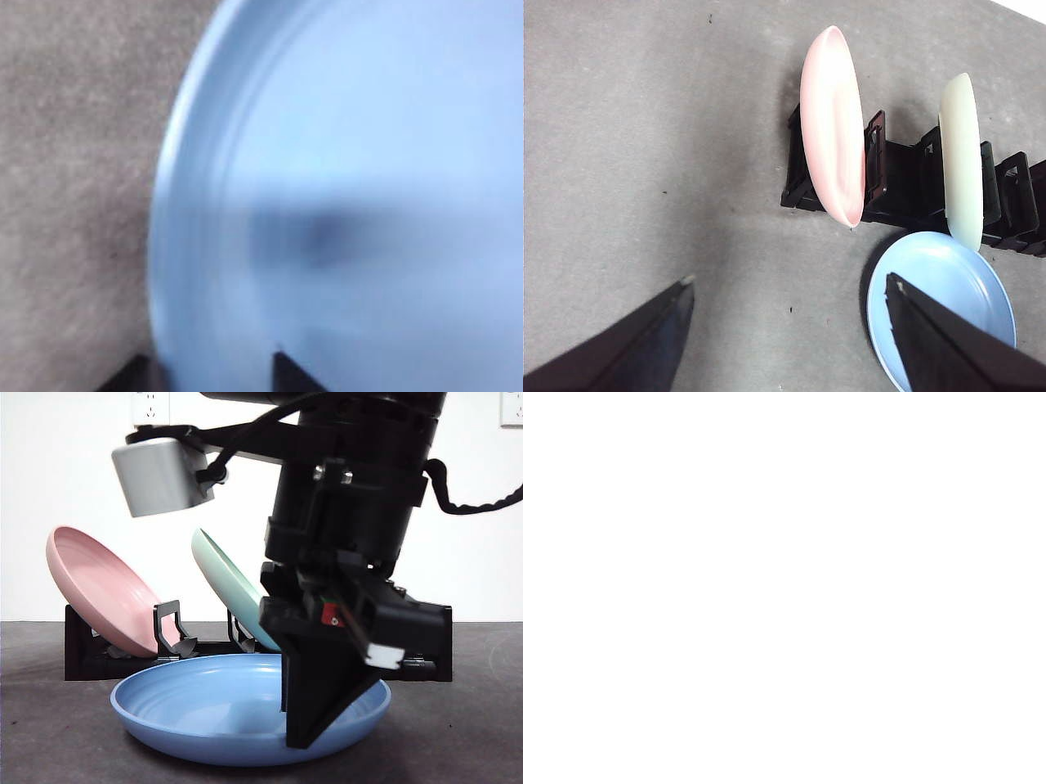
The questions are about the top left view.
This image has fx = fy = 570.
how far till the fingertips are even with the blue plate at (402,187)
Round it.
Still 4cm.
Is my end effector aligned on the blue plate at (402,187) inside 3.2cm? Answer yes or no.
no
